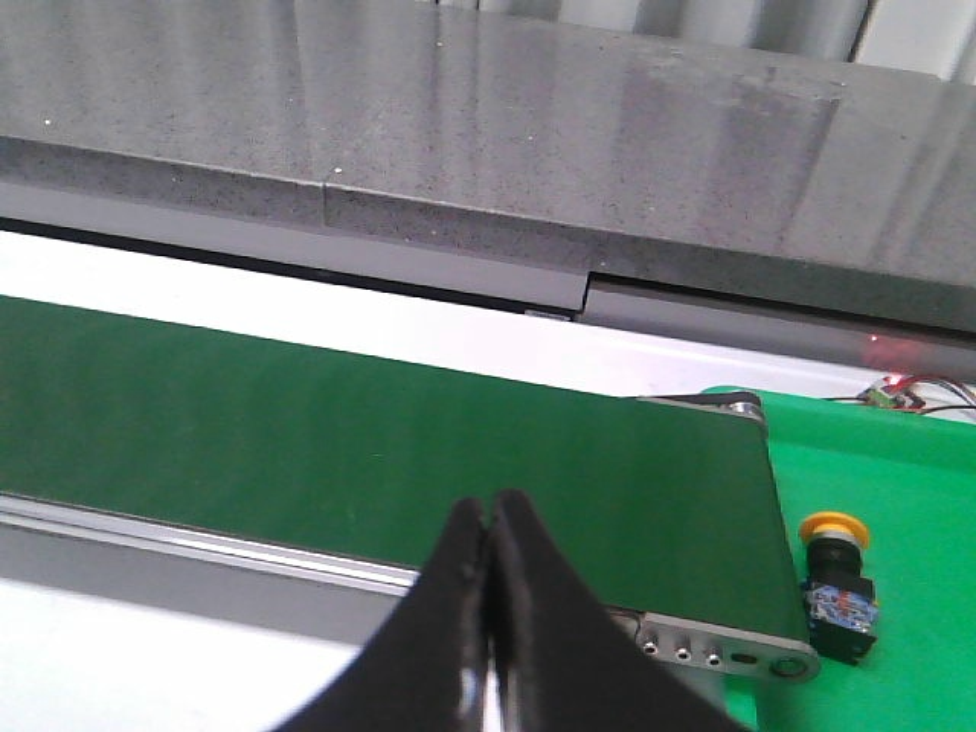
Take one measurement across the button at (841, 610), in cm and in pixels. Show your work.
Physical size ~ 8.2 cm
Opposite edges: (832, 512), (847, 663)
Size in pixels = sqrt((847 - 832)**2 + (663 - 512)**2) = 152 px
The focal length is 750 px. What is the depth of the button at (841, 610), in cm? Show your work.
Depth = focal length * physical size / size in pixels = 750 * 8.2 / 152 = 40.5 cm
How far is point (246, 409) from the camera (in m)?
0.420
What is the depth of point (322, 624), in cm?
39.8
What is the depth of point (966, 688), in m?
0.398
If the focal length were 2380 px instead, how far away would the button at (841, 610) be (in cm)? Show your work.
Depth = focal length * physical size / size in pixels = 2380 * 8.2 / 152 = 128.4 cm
